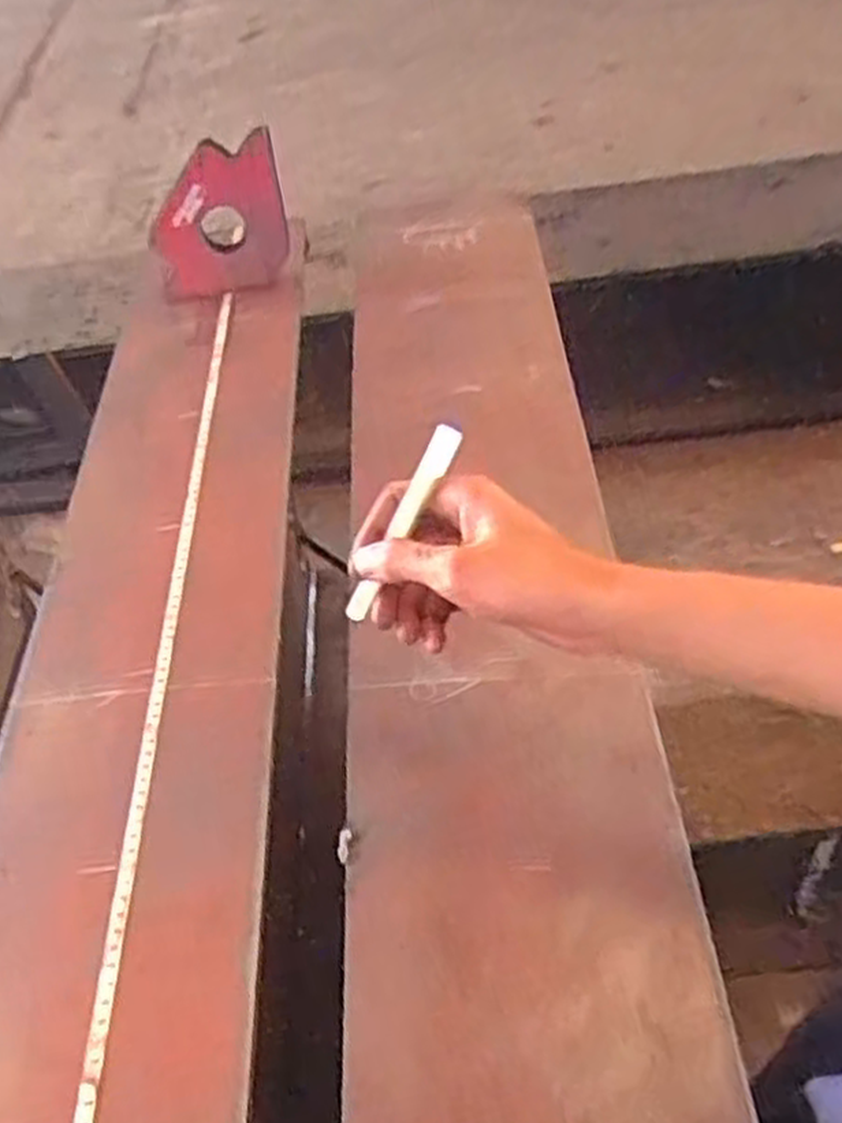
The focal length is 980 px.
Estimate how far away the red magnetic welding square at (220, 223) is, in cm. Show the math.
Edge pixels: (212, 139), (212, 298)
Physical size parallel to the image plane ≈ 15.7 cm
Size in pixels = 298 − 139 = 159 px
Distance = focal length × physical size ÷ size in pixels = 980 × 15.7 ÷ 159 = 96.8 cm
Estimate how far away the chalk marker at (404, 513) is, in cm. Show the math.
Edge pixels: (453, 427), (354, 623)
Physical size parallel to the image plane ≈ 11.2 cm
Size in pixels = √((453 − 354)² + (623 − 427)²) = 220 px
Distance = focal length × physical size ÷ size in pixels = 980 × 11.2 ÷ 220 = 49.9 cm
